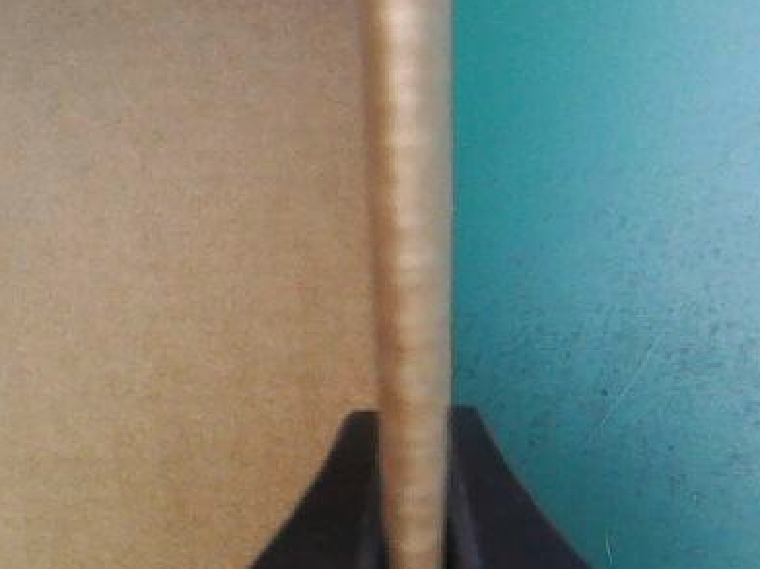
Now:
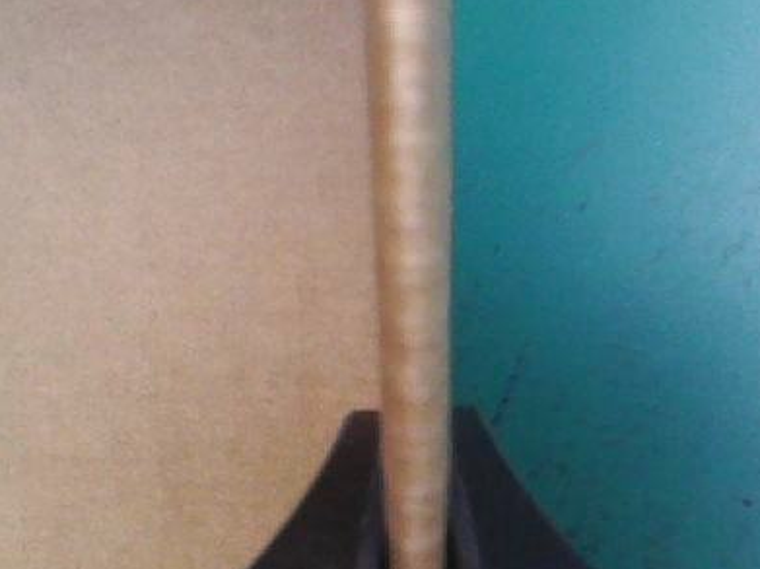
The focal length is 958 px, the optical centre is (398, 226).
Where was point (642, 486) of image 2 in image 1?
[527, 384]
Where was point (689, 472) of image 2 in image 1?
[561, 372]
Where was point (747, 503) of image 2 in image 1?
[601, 393]
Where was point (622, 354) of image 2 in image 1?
[517, 289]
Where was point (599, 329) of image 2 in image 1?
[501, 271]
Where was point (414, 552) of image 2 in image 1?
moved
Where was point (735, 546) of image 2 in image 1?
[591, 423]
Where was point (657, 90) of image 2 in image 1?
[551, 97]
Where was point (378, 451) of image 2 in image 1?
on the gripper
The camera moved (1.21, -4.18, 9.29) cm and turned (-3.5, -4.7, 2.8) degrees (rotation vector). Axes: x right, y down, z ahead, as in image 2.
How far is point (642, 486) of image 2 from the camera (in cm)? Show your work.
Match in image 1: (527, 384)
Lens distortion: small
Corrected for the turn = (527, 384) rotated by (3.5, 4.7, -2.8) degrees = (613, 318)
Disparity in y = 318 − 486 = -168 px
Pixels from centre = 318 − 226 = 92 px
Depth = (focal length × move down − pixels from centre × move ahead) ÷ disparity = (958 × (-4.18) − 92 × 9.29) ÷ (-168) = (-4004.44 − 854.68) ÷ (-168) = -4859.12 ÷ (-168) = 28.9 cm
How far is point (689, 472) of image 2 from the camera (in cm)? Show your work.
Match in image 1: (561, 372)
Lens distortion: small
Corrected for the turn = (561, 372) rotated by (3.5, 4.7, -2.8) degrees = (647, 305)
Disparity in y = 305 − 472 = -167 px
Pixels from centre = 305 − 226 = 79 px
Depth = (focal length × move down − pixels from centre × move ahead) ÷ disparity = (958 × (-4.18) − 79 × 9.29) ÷ (-167) = (-4004.44 − 733.91) ÷ (-167) = -4738.35 ÷ (-167) = 28.4 cm
